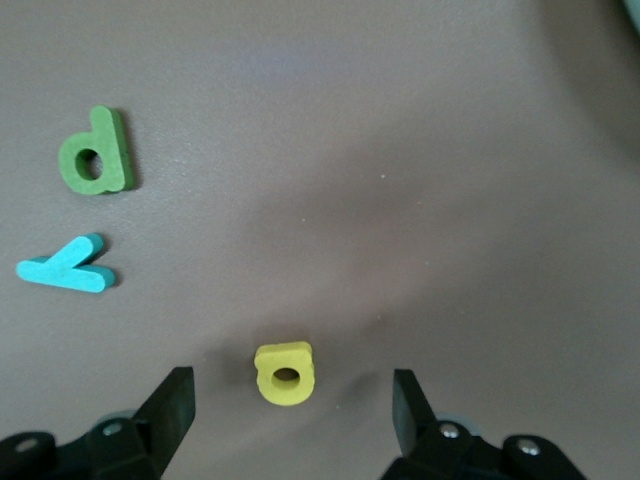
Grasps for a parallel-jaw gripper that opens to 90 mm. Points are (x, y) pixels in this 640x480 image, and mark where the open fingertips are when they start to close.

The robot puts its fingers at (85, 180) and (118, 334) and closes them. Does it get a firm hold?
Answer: No

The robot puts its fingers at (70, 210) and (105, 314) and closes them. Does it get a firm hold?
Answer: Yes

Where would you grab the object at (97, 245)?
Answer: [[41, 310], [116, 214]]

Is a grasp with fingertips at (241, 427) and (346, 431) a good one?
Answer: No

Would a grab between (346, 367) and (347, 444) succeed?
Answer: No

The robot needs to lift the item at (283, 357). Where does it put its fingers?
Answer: [[233, 374], [340, 365]]

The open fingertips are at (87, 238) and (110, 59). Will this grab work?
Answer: No

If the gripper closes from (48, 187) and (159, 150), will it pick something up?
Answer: Yes

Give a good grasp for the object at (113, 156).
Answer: [[41, 159], [156, 146]]

